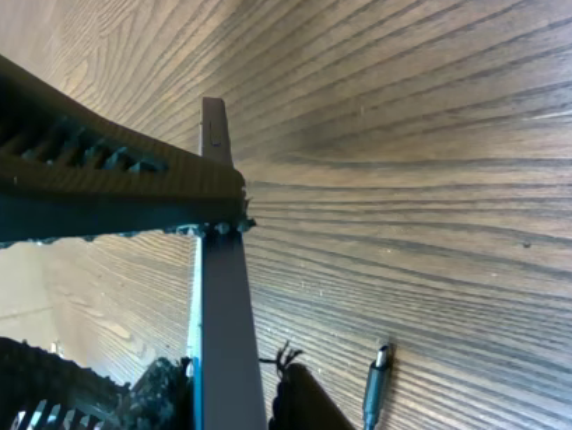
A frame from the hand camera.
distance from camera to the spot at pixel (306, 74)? ~20.4 cm
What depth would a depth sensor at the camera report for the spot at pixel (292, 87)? ~21.2 cm
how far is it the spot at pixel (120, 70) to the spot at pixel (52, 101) ~30.4 cm
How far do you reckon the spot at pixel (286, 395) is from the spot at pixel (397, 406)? ~13.7 cm
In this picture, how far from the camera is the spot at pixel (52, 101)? ~8.6 cm
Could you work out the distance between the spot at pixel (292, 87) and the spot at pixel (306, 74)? ~1.0 cm
